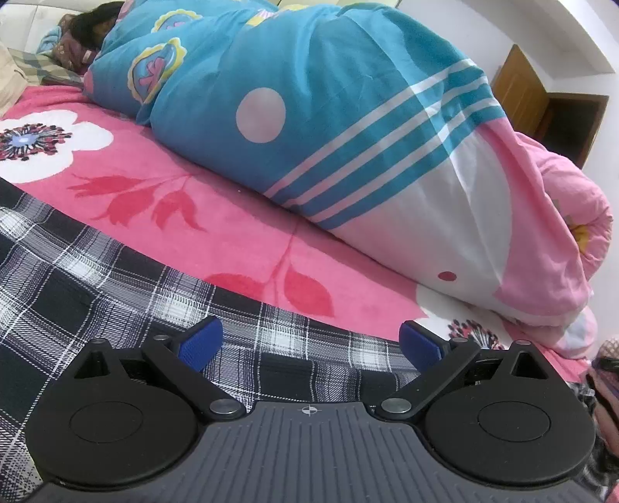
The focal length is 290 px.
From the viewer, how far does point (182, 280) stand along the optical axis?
0.540ft

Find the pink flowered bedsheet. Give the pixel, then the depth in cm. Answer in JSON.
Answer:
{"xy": [231, 236], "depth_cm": 25.0}

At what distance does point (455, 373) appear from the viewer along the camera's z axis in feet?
0.24

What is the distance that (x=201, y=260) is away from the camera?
8.11 inches

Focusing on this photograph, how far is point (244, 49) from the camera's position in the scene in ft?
0.86

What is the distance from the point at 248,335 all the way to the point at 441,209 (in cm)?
21.1

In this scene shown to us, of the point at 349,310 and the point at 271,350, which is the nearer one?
the point at 271,350

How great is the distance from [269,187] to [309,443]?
280mm

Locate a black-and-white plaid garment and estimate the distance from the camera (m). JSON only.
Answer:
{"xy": [96, 279], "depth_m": 0.128}

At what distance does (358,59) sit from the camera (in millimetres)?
232

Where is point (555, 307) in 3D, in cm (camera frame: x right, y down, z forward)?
(34.1, 7.4, 29.2)

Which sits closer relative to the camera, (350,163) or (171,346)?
(171,346)

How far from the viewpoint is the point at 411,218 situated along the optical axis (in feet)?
0.89

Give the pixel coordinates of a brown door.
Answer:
(542,101)

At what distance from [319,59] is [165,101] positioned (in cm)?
21.8

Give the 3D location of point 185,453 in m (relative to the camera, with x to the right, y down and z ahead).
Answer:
(-0.025, 0.040, 0.044)

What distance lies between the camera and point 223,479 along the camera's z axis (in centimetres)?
3.9

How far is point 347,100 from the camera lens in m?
0.24

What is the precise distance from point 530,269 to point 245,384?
32.6 centimetres

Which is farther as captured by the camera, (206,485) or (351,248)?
(351,248)
